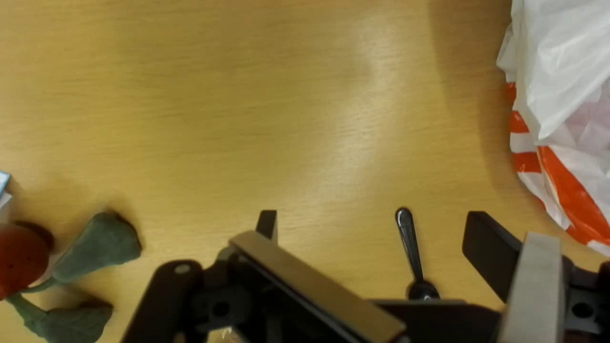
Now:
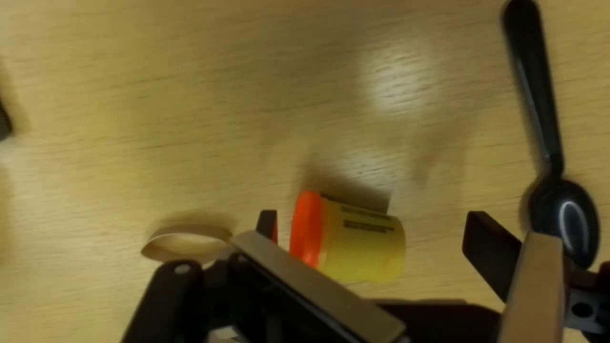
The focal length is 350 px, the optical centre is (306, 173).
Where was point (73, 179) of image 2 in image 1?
hidden
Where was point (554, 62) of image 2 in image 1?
[418, 234]
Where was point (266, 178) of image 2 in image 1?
hidden
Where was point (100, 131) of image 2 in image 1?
[191, 253]
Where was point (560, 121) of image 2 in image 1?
[422, 257]
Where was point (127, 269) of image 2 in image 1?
hidden
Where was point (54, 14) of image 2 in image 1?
[176, 203]
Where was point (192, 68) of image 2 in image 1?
[244, 228]
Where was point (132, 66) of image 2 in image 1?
[213, 226]
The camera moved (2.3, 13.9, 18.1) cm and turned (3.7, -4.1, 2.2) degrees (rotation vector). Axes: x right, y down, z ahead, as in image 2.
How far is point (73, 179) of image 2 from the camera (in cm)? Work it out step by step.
In image 1: hidden, so can't triangulate
Depth ≈ 21.1 cm
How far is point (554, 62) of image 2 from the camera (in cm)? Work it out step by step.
In image 1: (418, 234)
Lens distortion: small
Without the rotation = (418, 234) rotated by (-3.7, 4.1, -2.2) degrees = (451, 255)
Shift in y = 255 - 62 = 193 px
Pixels from centre = 255 - 173 = 82 px
Depth = (focal length × move down - pixels from centre × move ahead) / shift = (350 × 13.9 - 82 × 18.1) / 193 = (4865 - 1484.2) / 193 = 3380.8 / 193 = 17.5 cm
